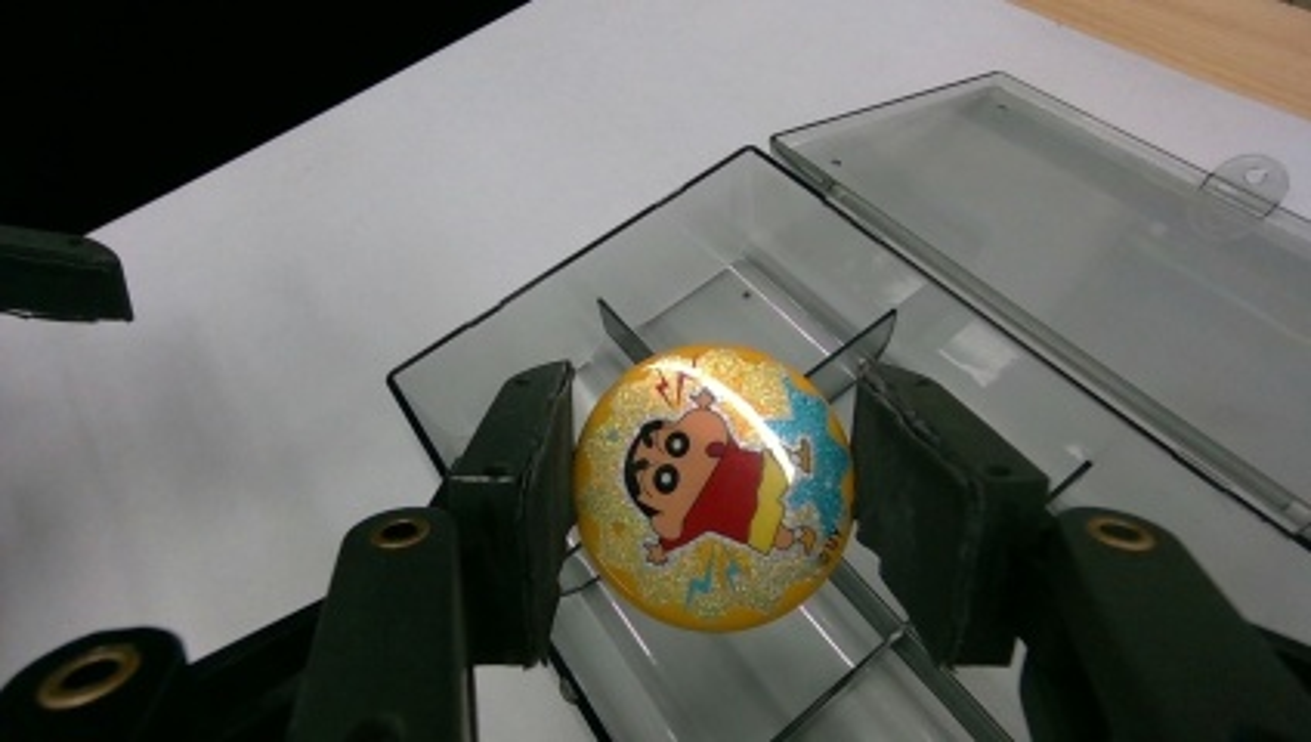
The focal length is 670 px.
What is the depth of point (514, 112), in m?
0.299
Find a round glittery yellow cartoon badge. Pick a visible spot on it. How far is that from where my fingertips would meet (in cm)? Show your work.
Where the fingertips would meet: at (707, 409), depth ≈ 11.2 cm
Round glittery yellow cartoon badge: at (712, 459), depth ≈ 8.6 cm
Ahead = object depth − fingertip depth = 8.6 − 11.2 = -2.6 cm
Right of the fingertips ≈ -0.1 cm
Down from the fingertips ≈ 0.5 cm
Total distance = √(ahead² + right² + down²) = √((-2.6)² + (-0.1)² + 0.5²) = 2.6 cm
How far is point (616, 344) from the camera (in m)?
0.216
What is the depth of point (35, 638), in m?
0.196
